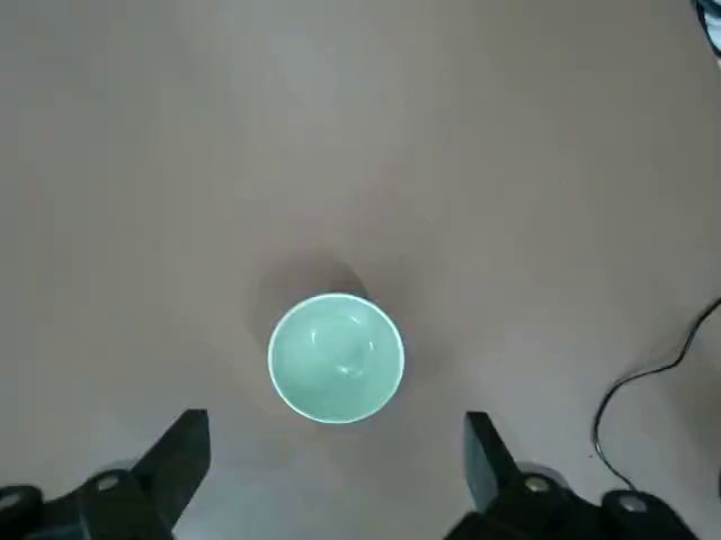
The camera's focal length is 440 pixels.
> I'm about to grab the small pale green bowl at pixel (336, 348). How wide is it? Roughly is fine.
5 inches
